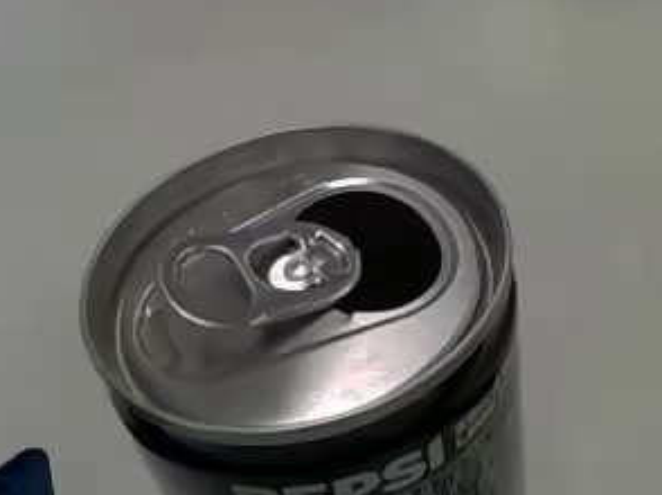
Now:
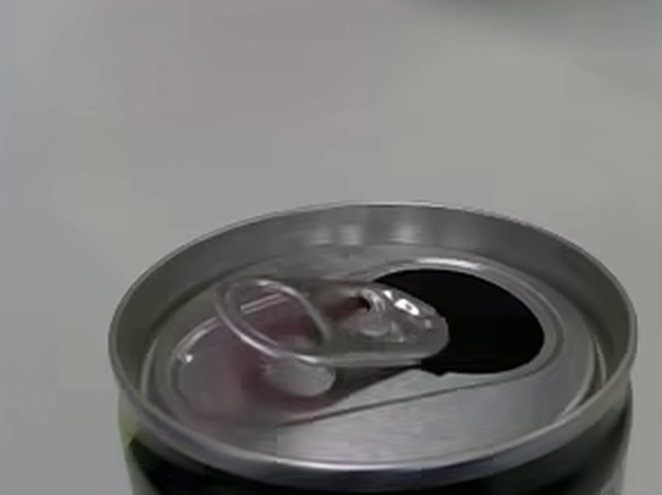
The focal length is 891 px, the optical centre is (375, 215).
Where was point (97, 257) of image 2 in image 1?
[106, 187]
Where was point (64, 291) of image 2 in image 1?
[75, 217]
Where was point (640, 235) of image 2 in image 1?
[618, 154]
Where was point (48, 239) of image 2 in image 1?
[59, 172]
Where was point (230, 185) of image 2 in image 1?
[230, 120]
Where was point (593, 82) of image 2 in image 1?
[576, 18]
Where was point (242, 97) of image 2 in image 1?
[240, 41]
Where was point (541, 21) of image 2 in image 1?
out of view
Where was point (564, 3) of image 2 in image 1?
out of view
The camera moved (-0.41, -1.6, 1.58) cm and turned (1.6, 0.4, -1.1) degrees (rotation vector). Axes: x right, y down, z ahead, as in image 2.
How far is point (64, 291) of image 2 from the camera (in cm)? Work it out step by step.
In image 1: (75, 217)
Lens distortion: small
With the camera's turn undone = (75, 217) rotated by (-1.6, -0.4, 1.1) degrees = (68, 236)
Shift in y = 236 - 291 = -55 px
Pixels from centre = 236 - 215 = 21 px
Depth = (focal length * move down - pixels from centre * move ahead) / shift = (891 * (-1.6) - 21 * 1.58) / (-55) = (-1425.6 - 33.18) / (-55) = -1458.78 / (-55) = 26.5 cm
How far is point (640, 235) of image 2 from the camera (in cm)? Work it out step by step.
In image 1: (618, 154)
Lens distortion: small
With the camera's turn undone = (618, 154) rotated by (-1.6, -0.4, 1.1) degrees = (612, 184)
Shift in y = 184 - 235 = -51 px
Pixels from centre = 184 - 215 = -31 px
Depth = (focal length * move down - pixels from centre * move ahead) / shift = (891 * (-1.6) - (-31) * 1.58) / (-51) = (-1425.6 - (-48.98)) / (-51) = -1376.62 / (-51) = 27.0 cm
